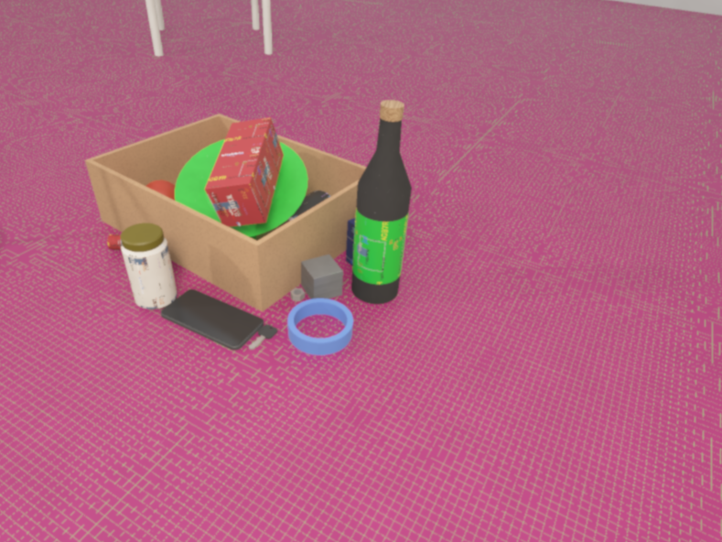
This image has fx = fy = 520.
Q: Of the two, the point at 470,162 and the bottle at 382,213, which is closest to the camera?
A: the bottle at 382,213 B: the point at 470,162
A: A
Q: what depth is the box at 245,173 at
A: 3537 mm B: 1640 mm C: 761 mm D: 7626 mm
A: C
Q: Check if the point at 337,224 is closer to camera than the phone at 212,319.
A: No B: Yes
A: A
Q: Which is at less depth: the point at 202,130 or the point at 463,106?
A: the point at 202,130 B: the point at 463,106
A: A
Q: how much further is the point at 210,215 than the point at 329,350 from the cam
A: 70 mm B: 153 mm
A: B
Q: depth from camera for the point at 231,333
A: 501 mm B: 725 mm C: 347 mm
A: B
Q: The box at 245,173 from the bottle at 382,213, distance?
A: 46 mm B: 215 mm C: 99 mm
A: B
